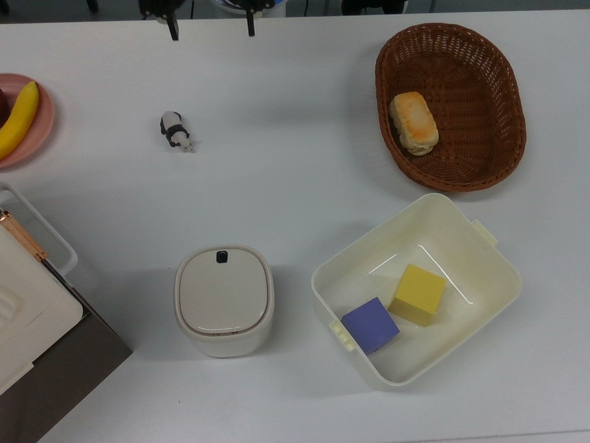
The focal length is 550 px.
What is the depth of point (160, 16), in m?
0.63
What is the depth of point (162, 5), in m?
0.63
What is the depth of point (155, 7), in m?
0.62
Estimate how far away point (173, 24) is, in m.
0.65
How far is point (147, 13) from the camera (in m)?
0.62
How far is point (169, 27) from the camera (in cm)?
64.8
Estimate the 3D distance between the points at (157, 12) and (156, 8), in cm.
0.5
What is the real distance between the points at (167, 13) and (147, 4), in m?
0.02
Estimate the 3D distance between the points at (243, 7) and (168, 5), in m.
0.08
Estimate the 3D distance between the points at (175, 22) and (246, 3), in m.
0.10
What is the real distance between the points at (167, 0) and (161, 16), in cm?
2.4
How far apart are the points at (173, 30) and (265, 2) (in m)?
0.12
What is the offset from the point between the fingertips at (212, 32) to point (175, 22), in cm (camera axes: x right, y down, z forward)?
-4.3, -0.8, -1.3
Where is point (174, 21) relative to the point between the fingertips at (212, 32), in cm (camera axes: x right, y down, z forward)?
-4.3, -0.6, -1.8
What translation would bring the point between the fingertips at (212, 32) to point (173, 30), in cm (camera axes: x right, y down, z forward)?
-4.3, 0.5, -2.1
